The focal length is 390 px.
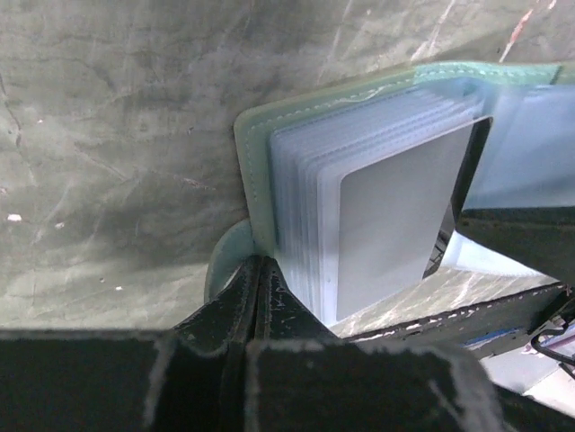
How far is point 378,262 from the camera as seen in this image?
0.488 feet

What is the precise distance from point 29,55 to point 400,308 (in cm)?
23.0

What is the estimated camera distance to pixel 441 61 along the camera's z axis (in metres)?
0.12

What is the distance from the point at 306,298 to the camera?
0.15 m

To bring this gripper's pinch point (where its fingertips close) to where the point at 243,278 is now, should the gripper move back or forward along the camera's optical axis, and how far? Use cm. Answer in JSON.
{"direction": "back", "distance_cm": 3.3}

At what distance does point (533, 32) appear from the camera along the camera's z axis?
0.13m

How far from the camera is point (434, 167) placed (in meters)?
0.13

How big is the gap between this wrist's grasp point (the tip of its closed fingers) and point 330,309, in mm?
33

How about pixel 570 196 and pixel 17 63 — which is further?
pixel 570 196

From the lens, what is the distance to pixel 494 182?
0.474ft

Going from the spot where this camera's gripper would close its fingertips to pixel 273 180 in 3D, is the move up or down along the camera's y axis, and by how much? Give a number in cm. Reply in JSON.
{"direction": "up", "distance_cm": 3.0}

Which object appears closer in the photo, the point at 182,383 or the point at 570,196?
the point at 182,383

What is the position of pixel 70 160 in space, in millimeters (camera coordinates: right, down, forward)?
(-56, -14, 98)

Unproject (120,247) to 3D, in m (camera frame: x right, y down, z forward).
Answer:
(-0.054, 0.010, 0.124)

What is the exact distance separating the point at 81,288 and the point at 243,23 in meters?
0.10

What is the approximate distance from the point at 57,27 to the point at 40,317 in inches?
3.88

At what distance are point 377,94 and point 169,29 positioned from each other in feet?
0.21

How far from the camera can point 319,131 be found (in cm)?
11.3

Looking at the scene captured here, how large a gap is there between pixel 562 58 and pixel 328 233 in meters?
0.11

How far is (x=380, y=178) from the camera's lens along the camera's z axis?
11.6cm

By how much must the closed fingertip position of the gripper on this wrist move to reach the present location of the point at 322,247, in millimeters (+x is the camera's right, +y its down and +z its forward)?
(21, -8, -23)

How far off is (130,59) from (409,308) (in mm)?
224

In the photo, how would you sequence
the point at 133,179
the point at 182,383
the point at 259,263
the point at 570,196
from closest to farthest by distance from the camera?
the point at 182,383 → the point at 133,179 → the point at 259,263 → the point at 570,196

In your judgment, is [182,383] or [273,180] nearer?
[182,383]

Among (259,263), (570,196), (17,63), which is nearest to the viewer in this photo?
(17,63)

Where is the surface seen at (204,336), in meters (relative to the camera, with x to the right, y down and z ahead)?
(-0.016, 0.023, 0.075)

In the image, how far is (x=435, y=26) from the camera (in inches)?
4.50
